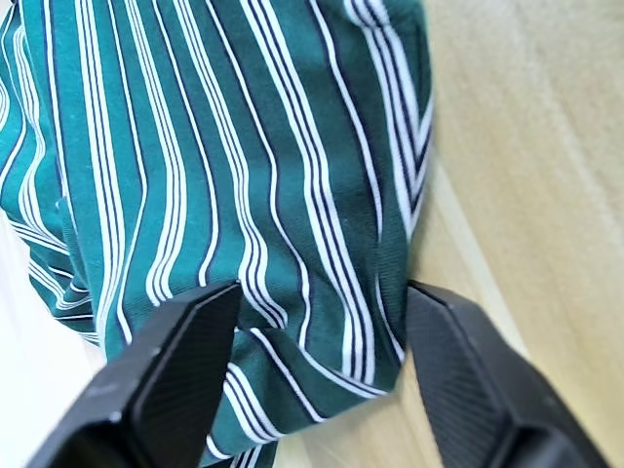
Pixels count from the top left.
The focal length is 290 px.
Question: Camera distance of the spot at pixel (457, 67)? A rough figure will do.
Answer: Maybe 9 centimetres.

Question: I'd like the distance from the camera to the spot at pixel (276, 293). A rough figure will do.
Answer: I'd estimate 10 centimetres.

Question: Let me check the distance from the spot at pixel (98, 73) to the spot at pixel (448, 346). A rough figure will do.
Answer: Somewhere around 18 centimetres.

Question: Is the spot at pixel (221, 444) in excess of 20 centimetres from the lens? (yes/no)
Answer: no

Question: Which is nearer to us in this shot, the spot at pixel (448, 346) or the spot at pixel (182, 230)?
Answer: The spot at pixel (448, 346) sits closer.

